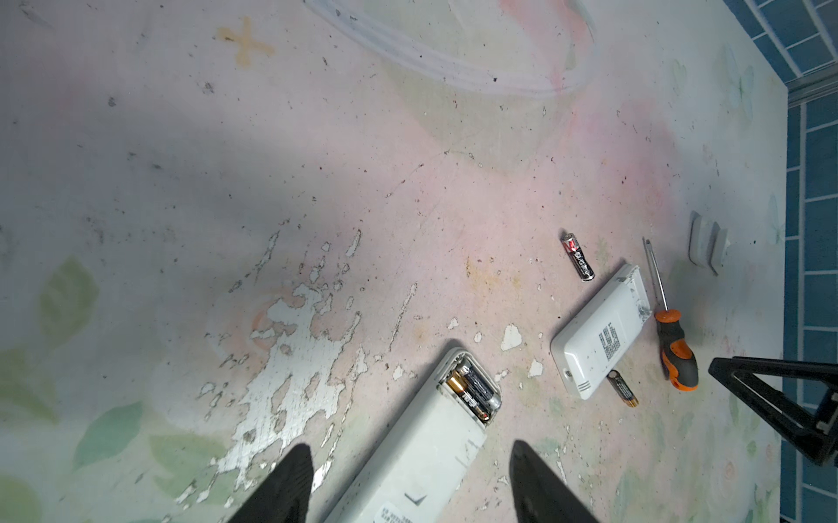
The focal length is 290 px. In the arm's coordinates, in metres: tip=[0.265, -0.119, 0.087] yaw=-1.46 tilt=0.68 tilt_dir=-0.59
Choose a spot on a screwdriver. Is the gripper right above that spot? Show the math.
Screwdriver: pixel (679, 362)
Where the gripper would land: (338, 387)
Error right in the picture: about 0.344 m
Error up in the picture: about -0.016 m (measured in the arm's xy plane; from this camera angle, the point appears above the landing spot)
Picture right, in the arm's axes = (cos(yaw), sin(yaw)) = (cos(-1.46), sin(-1.46)) = (0.111, -0.994)
Picture up, in the arm's axes = (-sin(yaw), cos(yaw)) = (0.994, 0.111)
Move = error right * picture right + error up * picture up = 0.344 * (0.111, -0.994) + (-0.016) * (0.994, 0.111) = (0.022, -0.344) m
Target = tip + move = (0.265, -0.119) + (0.022, -0.344) = (0.287, -0.463) m
Length of the move = sqrt(0.022^2 + (-0.344)^2) = 0.345 m
Lined up (within 0.02 m)? 0.345 >= 0.02, so no
